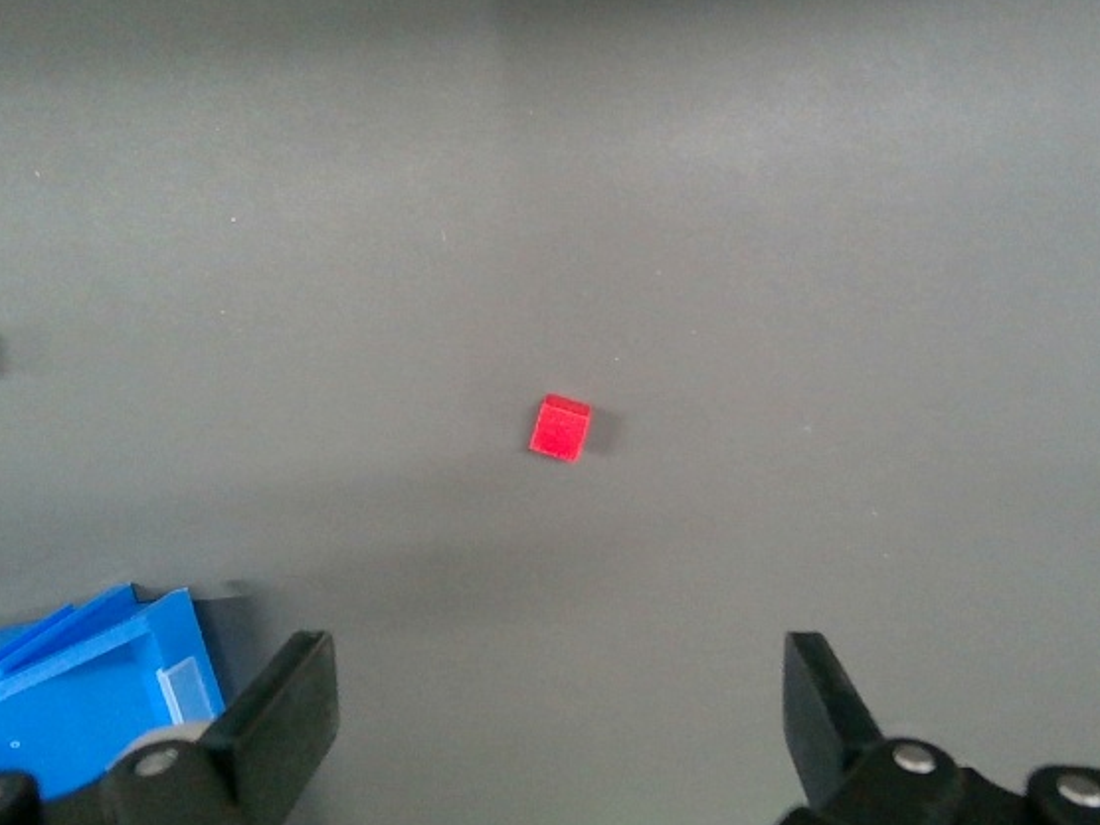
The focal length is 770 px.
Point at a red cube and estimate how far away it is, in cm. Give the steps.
Location: (560, 432)
Edge pixels: (553, 455), (569, 400)
Size in pixels = √((569 - 553)² + (455 - 400)²) = 57 px
Actual size ≈ 4.2 cm
Distance = focal length × actual size / size in pixels = 770 × 4.2 / 57 = 56.7 cm
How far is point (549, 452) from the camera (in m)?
0.56
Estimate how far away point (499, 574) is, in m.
0.62
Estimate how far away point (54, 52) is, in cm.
54.5
